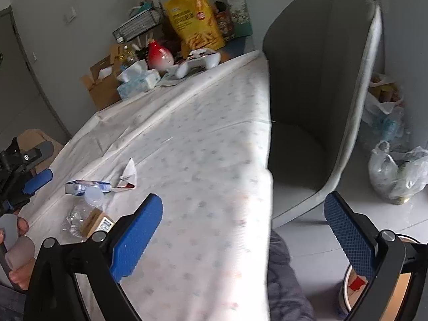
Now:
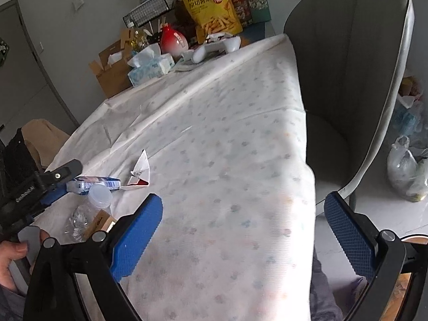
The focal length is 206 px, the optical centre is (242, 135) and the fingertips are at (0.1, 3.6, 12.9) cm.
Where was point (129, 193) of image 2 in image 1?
[119, 195]
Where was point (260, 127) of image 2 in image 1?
[228, 137]
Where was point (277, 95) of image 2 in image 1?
[245, 109]
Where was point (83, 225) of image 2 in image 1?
[79, 221]
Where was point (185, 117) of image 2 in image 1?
[167, 129]
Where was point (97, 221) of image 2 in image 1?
[92, 217]
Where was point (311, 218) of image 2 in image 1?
[266, 214]
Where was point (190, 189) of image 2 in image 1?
[167, 189]
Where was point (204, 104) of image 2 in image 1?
[184, 118]
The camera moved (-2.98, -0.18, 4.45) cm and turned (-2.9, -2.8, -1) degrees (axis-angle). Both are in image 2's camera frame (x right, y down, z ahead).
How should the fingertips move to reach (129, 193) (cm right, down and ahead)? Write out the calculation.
Match in image 1: (119, 195)
Lens distortion: too large to triangulate
Depth ≈ 24.3 cm
Right of the camera ≈ -15.6 cm
Down from the camera ≈ 8.0 cm
Offset = (right, down, depth) − fingertips = (-15.6, 8.0, 24.3) − (0.1, 3.6, 12.9) = (-15.7, 4.4, 11.4) cm
Between the fingers? no
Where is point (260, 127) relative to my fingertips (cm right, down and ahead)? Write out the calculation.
Match in image 1: (228, 137)
Lens distortion: small
With the camera's turn undone = (228, 137) rotated by (2.9, 2.8, 1) degrees = (238, 126)
Shift in x = 238 − 260 = -22 px
Pixels from centre = 238 − 242 = -4 px
Depth = (focal length × move right − pixels from centre × move ahead) / shift = (206 × (-2.98) − (-4) × 4.45) / (-22) = (-613.88 − (-17.8)) / (-22) = -596.08 / (-22) = 27.1 cm
Right of the camera = (x − centre x) × depth / focal length = (260 − 242) × 27.1 / 206 = 2.4 cm
Down from the camera = (y − centre y) × depth / focal length = (127 − 135) × 27.1 / 206 = -1.1 cm
Offset = (right, down, depth) − fingertips = (2.4, -1.1, 27.1) − (0.1, 3.6, 12.9) = (2.3, -4.7, 14.2) cm
Between the fingers? no
